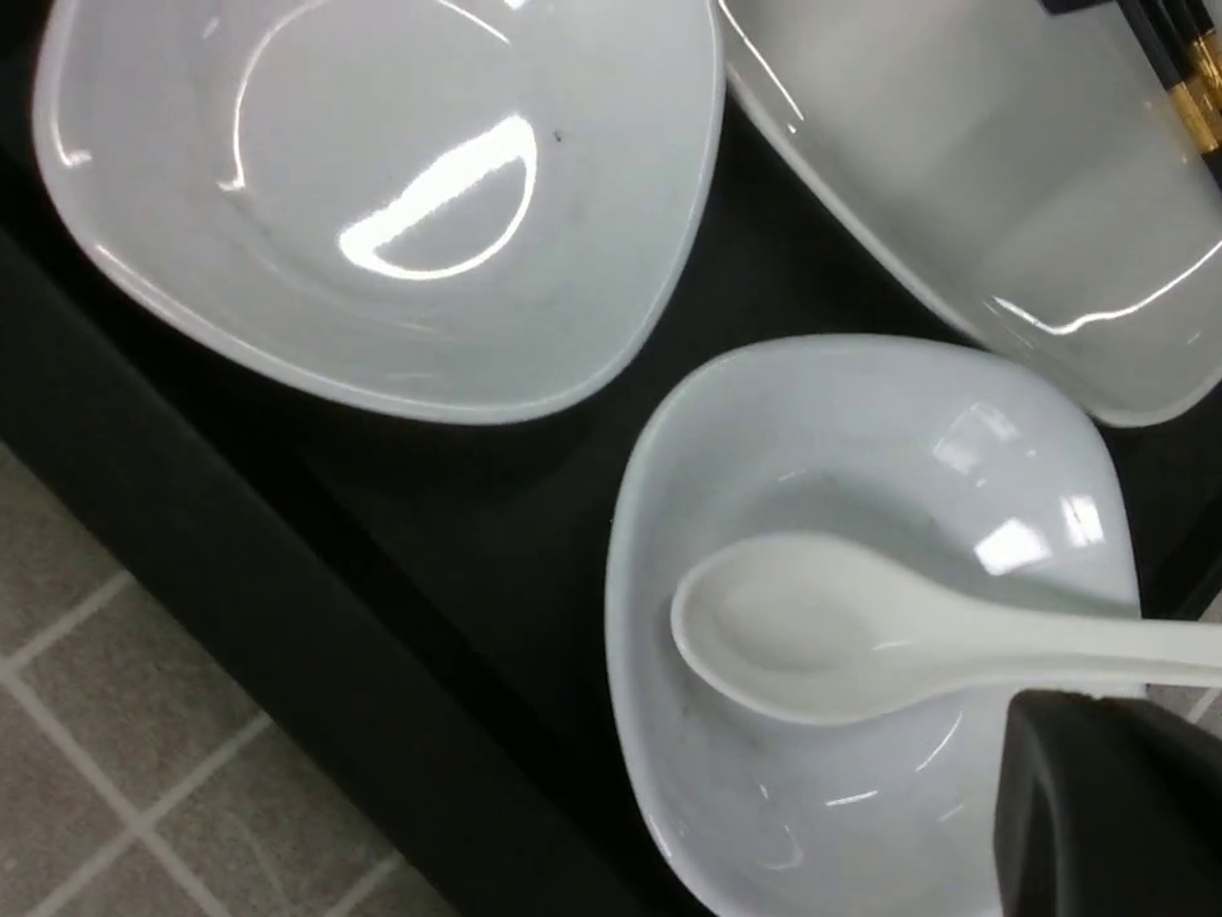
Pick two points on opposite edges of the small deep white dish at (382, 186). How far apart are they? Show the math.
Actual size ≈ 12.1 cm
Edge pixels: (59, 212), (700, 212)
Size in the image = 700 - 59 = 641 px
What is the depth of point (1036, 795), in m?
0.102
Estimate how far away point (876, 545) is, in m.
0.266
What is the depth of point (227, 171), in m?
0.236
